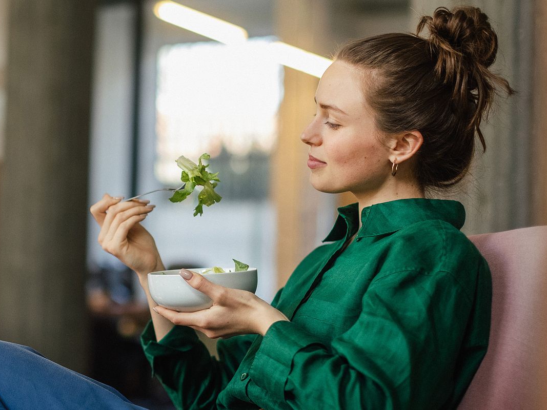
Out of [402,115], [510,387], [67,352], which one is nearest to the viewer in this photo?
[510,387]

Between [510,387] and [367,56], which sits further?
[367,56]

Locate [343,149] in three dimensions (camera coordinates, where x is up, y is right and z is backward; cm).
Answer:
(10, 13, -119)

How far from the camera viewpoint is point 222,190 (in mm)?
6968

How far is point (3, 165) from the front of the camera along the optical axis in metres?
3.15

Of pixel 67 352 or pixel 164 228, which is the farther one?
pixel 164 228

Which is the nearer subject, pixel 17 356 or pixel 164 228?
pixel 17 356

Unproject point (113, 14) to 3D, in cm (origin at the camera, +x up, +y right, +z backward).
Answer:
(212, -178, -702)

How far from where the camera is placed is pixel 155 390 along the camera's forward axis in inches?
182

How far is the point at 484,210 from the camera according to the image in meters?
1.85

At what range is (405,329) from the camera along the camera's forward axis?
0.90 meters

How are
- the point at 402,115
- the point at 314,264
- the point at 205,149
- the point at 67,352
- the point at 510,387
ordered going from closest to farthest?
the point at 510,387
the point at 402,115
the point at 314,264
the point at 67,352
the point at 205,149

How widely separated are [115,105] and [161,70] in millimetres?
649

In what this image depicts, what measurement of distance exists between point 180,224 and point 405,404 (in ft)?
20.4

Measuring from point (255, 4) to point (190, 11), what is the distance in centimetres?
296

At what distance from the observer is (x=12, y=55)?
3129 mm

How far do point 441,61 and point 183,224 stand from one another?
598 cm

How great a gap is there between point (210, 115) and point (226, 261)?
62.4 inches

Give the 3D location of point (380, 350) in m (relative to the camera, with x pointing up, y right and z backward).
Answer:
(-0.20, 0.15, -0.90)

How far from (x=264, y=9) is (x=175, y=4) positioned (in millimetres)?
3074

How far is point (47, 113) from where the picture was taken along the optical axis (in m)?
3.07

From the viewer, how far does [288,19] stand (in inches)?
188

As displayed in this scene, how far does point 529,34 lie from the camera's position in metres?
1.77
